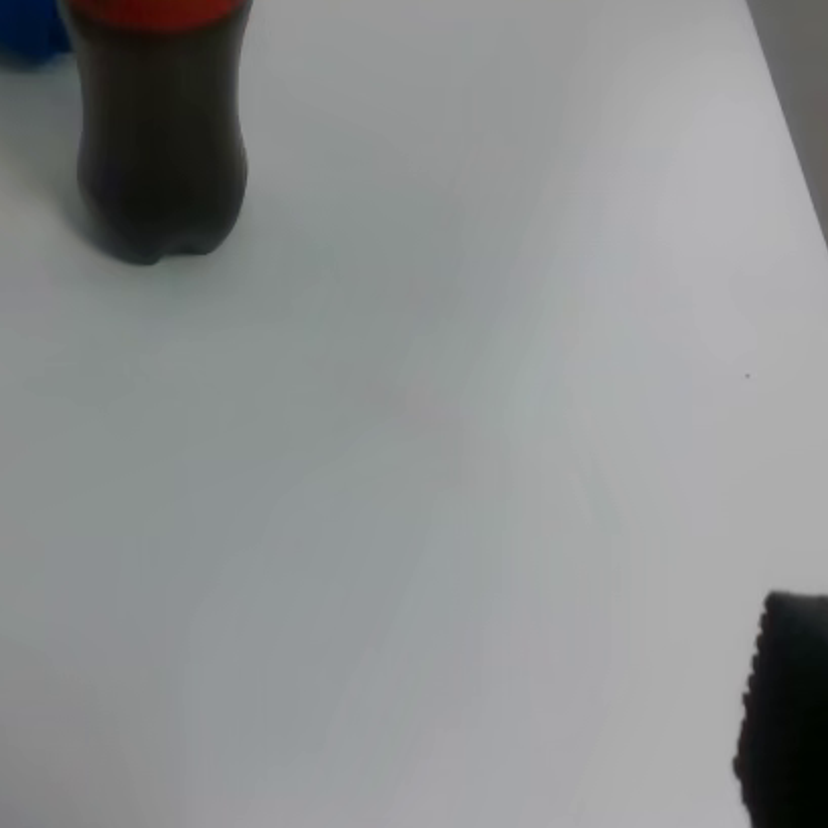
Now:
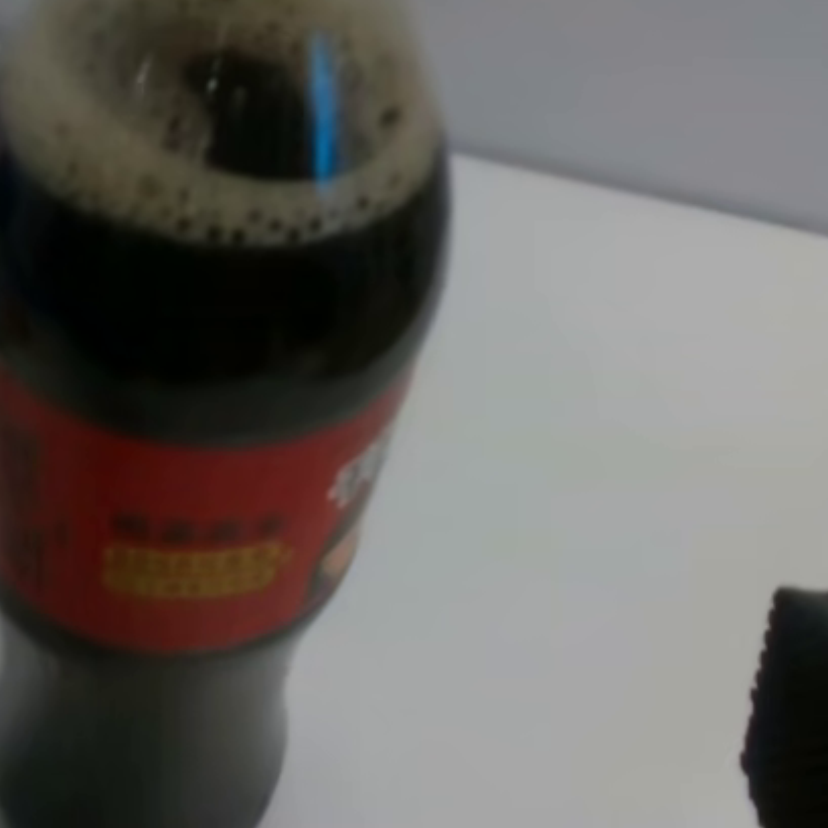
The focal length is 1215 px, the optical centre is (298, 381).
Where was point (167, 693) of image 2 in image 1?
[174, 69]
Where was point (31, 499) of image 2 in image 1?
out of view
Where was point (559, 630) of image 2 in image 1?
[407, 112]
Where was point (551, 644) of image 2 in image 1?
[402, 120]
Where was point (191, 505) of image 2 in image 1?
out of view
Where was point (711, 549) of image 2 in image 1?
[500, 55]
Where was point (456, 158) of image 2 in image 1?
out of view
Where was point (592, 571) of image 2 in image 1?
[425, 79]
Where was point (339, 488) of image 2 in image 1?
out of view
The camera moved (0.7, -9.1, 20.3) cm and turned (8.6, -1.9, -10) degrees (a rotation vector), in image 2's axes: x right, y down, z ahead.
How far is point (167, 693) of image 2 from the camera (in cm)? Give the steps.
Same point in image 1: (174, 69)
Lens distortion: small
Without the rotation = (174, 69) rotated by (-8.6, 1.9, 10) degrees = (256, 244)
Parallax in y = 244 − 693 = -449 px
Pixels from centre = 244 − 381 = -137 px
Depth = (focal length × move down − pixels from centre × move ahead) ÷ parallax = (1215 × (-9.1) − (-137) × 20.3) ÷ (-449) = (-11056.5 − (-2781.1)) ÷ (-449) = -8275.4 ÷ (-449) = 18.4 cm
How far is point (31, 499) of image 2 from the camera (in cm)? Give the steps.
Same point in image 1: out of view, so can't triangulate
Estimated depth ≈ 15.6 cm
